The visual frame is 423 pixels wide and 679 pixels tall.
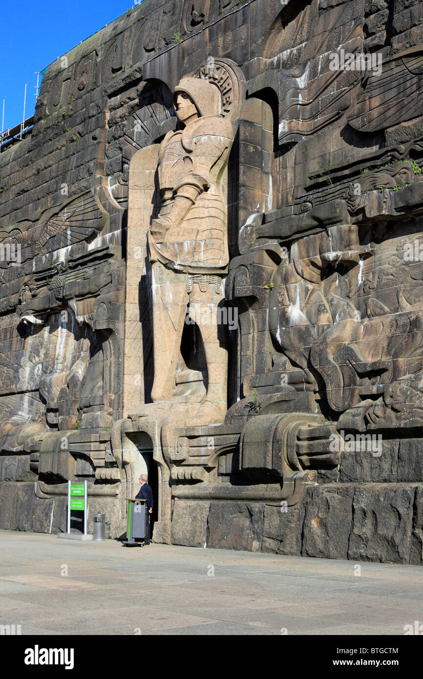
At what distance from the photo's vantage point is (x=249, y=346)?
600 inches

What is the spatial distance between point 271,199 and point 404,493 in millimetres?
7482

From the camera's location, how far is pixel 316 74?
15711mm

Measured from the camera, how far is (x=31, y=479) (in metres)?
20.3

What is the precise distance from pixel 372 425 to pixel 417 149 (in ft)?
15.0

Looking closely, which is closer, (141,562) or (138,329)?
(141,562)

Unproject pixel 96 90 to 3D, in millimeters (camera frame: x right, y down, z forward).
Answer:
(-3124, -6758, 22297)

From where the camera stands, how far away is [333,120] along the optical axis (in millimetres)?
15156

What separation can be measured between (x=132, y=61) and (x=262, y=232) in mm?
8255

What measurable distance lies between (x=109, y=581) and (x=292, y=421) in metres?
4.85

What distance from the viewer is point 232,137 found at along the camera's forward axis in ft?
55.4

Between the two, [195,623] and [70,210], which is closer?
[195,623]

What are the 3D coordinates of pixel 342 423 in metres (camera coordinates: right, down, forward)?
(1.96, 1.26, 12.25)

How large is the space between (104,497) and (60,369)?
533 centimetres

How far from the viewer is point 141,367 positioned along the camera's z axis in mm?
18234

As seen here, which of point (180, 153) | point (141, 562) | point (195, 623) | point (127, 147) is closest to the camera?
point (195, 623)

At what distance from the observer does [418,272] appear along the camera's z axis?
1276 centimetres

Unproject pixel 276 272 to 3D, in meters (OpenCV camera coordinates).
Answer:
(1.19, -1.23, 15.08)

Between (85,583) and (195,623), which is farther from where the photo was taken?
(85,583)

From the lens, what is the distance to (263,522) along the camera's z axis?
1286 centimetres

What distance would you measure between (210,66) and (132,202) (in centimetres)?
352

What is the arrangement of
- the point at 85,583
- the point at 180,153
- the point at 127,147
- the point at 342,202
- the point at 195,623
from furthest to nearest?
1. the point at 127,147
2. the point at 180,153
3. the point at 342,202
4. the point at 85,583
5. the point at 195,623

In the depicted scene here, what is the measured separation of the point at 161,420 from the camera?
1564 centimetres
